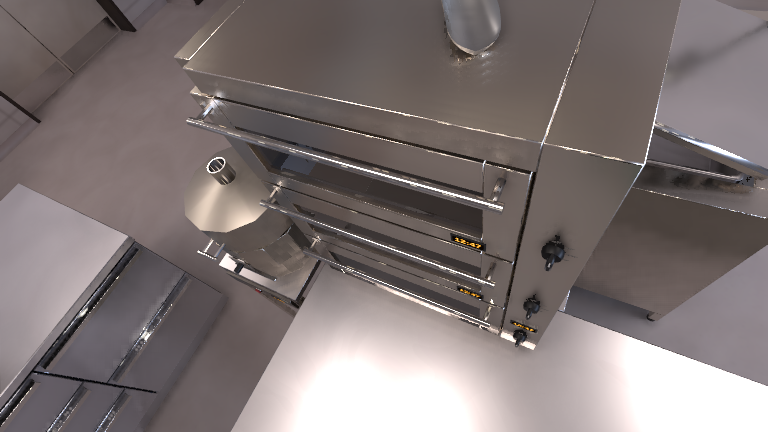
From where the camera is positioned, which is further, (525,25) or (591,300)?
(591,300)

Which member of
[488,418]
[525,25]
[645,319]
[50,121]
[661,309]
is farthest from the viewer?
[50,121]

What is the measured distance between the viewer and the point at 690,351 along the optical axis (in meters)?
1.82

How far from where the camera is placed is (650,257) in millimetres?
1484

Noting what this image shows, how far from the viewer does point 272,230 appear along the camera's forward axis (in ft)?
4.02

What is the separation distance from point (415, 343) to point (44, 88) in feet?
15.89

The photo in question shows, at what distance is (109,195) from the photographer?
3.15 metres

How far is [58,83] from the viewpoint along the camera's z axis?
410.4 cm

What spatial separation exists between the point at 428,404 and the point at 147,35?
16.113 ft

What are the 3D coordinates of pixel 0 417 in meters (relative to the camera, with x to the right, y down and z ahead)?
(-1.432, 0.752, 1.461)

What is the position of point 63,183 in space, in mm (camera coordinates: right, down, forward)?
(-2737, -278, 3340)

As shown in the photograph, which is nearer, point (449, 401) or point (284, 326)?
point (449, 401)

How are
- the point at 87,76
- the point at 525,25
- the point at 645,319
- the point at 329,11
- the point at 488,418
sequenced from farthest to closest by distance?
the point at 87,76
the point at 645,319
the point at 488,418
the point at 329,11
the point at 525,25

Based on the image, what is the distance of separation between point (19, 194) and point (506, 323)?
2.41m

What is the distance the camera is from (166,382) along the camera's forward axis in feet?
7.20

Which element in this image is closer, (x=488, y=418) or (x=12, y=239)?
(x=488, y=418)

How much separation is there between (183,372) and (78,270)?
92.3cm

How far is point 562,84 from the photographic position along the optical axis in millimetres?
468

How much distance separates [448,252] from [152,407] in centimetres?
218.3

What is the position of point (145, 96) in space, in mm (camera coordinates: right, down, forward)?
(-2282, -1143, 3743)

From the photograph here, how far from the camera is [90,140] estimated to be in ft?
11.71

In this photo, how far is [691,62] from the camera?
122.8 centimetres

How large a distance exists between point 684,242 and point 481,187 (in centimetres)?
118.2
